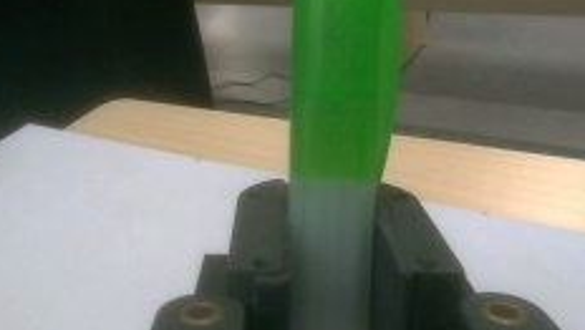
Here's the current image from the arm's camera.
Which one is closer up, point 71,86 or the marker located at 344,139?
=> Between point 71,86 and the marker located at 344,139, the one closer to the camera is the marker located at 344,139.
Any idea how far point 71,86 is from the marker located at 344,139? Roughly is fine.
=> Taking depth into account, point 71,86 and the marker located at 344,139 are 1.02 m apart.
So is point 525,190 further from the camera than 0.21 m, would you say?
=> yes
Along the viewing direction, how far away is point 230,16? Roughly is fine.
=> Relative to the camera, point 230,16 sits at a depth of 2.52 m.
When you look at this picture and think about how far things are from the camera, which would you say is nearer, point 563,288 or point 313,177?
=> Of point 563,288 and point 313,177, the shallower in depth is point 313,177.
